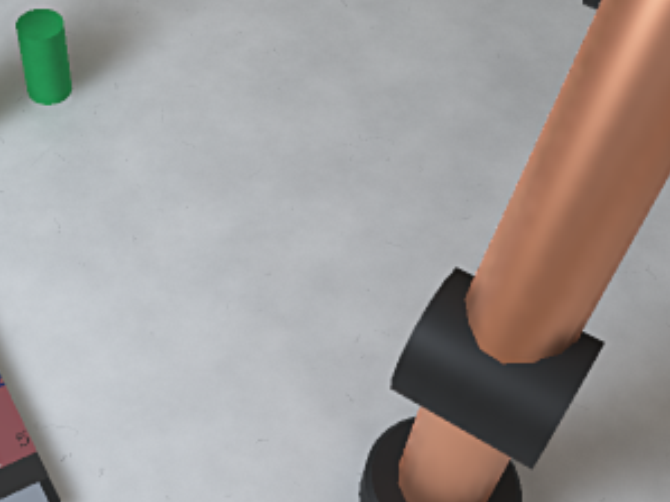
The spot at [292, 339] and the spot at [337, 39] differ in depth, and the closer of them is the spot at [292, 339].
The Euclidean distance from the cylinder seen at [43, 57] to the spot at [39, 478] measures 36.1 centimeters.
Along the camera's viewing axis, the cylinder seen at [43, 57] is 82.6 centimeters out.
